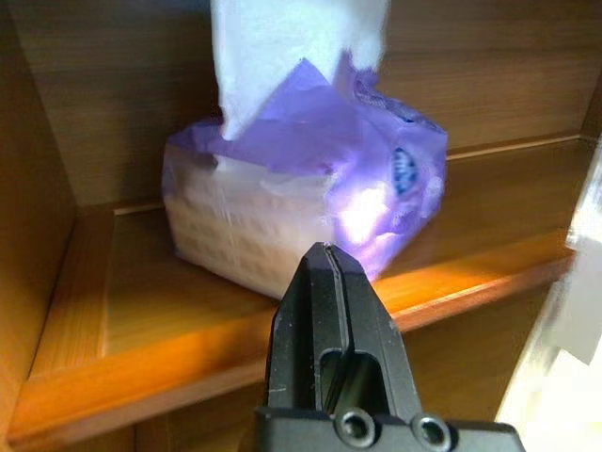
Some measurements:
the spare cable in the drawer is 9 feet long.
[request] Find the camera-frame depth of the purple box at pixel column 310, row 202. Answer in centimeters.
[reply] Roughly 12.8 cm
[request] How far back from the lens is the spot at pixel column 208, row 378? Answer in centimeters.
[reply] Roughly 11.8 cm
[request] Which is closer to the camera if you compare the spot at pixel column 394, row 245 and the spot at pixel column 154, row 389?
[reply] The spot at pixel column 154, row 389
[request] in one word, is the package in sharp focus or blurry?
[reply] blurry
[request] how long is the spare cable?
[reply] 9 feet
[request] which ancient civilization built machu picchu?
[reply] the inca built machu picchu in the 15th century.
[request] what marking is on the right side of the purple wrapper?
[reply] a dark blue logo-like patch
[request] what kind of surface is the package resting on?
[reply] it's sitting on a brown wooden shelf.
